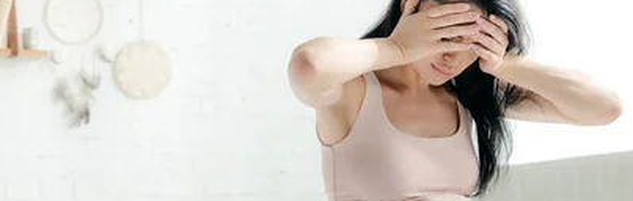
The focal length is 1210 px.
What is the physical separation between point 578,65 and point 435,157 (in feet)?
5.94

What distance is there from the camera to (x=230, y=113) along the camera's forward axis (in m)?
4.41

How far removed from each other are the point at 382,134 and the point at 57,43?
263 centimetres

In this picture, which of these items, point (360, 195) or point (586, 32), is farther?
point (586, 32)

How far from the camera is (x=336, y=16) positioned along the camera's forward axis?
452 cm

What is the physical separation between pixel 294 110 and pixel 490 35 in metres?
2.72

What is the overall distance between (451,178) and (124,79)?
2.55 m

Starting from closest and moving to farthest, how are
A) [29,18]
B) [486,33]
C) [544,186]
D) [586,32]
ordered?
1. [486,33]
2. [544,186]
3. [586,32]
4. [29,18]

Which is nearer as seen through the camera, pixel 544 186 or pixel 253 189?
pixel 544 186

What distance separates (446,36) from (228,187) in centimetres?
276

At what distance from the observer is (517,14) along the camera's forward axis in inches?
72.1

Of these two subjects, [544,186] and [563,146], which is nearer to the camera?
[544,186]

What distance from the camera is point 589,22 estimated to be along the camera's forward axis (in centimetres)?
353

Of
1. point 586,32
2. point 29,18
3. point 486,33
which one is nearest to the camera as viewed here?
point 486,33

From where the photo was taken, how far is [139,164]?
4.34 m

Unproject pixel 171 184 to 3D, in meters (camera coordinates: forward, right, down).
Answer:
(4.36, -0.52, 0.30)

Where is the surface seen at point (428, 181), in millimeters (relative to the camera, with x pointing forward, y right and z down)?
(1860, 170, 124)

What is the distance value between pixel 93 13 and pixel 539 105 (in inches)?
100

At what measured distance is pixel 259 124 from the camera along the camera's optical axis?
175 inches

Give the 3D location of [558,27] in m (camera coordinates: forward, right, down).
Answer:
(3.69, 0.73, -0.22)

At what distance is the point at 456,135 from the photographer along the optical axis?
1929mm

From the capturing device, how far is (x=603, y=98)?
192 centimetres

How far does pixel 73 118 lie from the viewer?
4262mm
